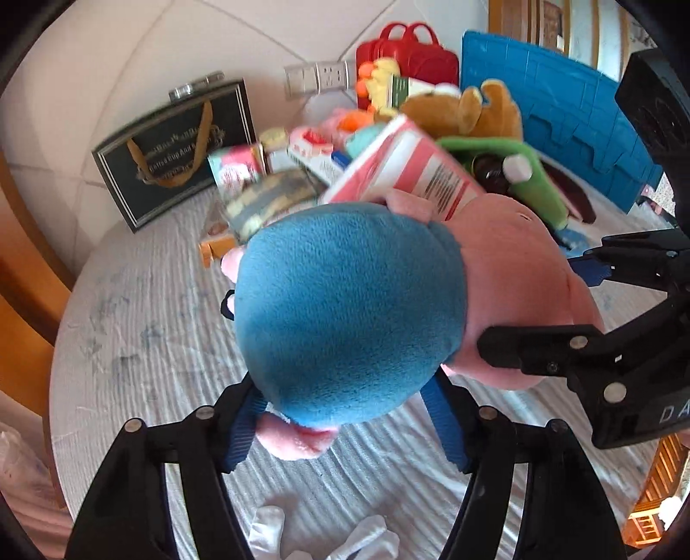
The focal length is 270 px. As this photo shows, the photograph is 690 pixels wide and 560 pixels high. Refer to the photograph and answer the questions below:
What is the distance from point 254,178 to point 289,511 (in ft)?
1.307

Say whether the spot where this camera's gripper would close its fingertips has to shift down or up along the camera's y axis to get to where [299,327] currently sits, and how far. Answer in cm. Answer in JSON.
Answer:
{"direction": "up", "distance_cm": 2.4}

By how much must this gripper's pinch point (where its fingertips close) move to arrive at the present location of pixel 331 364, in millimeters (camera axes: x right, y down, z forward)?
(-3, -13, -55)

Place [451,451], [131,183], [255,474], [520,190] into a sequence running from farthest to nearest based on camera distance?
[131,183], [520,190], [255,474], [451,451]

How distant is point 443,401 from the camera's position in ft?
0.277

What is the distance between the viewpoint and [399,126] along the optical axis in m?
0.200

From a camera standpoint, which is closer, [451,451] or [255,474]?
[451,451]

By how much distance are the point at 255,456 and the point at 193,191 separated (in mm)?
419

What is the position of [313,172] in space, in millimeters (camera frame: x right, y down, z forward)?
(-34, -136, 278)

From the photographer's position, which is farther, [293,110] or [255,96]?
[293,110]

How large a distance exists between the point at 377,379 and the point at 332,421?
21 mm

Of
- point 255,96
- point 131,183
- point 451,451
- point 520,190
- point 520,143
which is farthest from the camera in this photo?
point 255,96

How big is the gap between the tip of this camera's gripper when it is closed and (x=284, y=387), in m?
0.056

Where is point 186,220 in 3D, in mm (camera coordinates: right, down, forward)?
(-243, -110, 349)

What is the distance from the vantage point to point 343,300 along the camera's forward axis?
7.6cm

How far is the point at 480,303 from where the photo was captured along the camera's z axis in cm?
9.4

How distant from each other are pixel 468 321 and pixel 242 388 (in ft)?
0.296

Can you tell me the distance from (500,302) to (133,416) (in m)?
0.298

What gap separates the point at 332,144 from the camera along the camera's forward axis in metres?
0.279

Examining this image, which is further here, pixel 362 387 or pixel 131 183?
pixel 131 183

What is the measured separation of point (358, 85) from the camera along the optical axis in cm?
42.3

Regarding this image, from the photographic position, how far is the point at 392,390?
8.0 cm

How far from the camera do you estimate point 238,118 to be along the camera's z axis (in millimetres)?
355

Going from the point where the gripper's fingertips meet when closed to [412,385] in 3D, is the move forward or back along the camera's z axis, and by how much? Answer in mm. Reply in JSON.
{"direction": "back", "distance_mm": 47}

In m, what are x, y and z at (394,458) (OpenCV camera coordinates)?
(0.036, 0.117, 0.157)

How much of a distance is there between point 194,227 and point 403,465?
38.3 cm

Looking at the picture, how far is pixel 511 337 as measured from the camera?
0.087 metres
